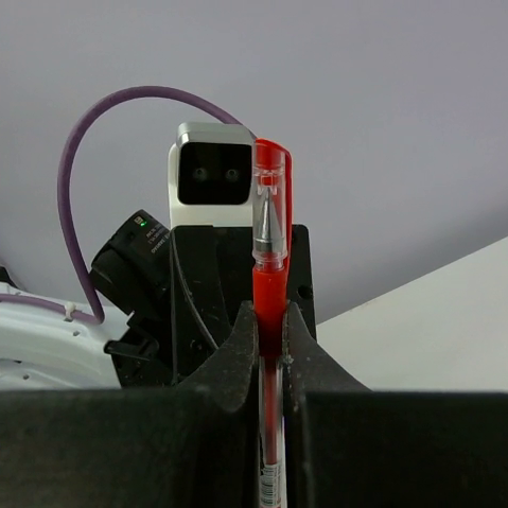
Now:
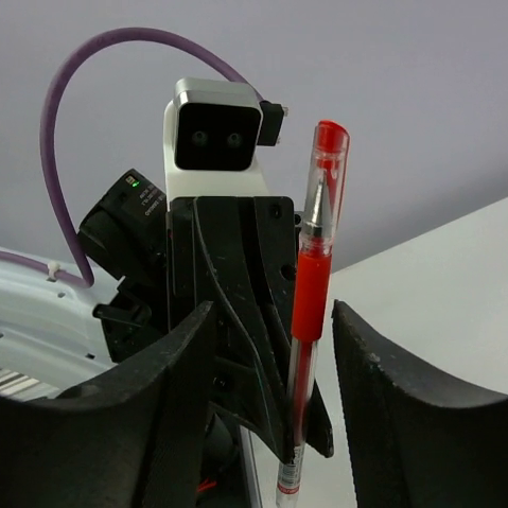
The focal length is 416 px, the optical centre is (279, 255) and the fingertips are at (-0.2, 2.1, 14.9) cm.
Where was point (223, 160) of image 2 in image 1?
[223, 195]
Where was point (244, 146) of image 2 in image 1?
[241, 180]
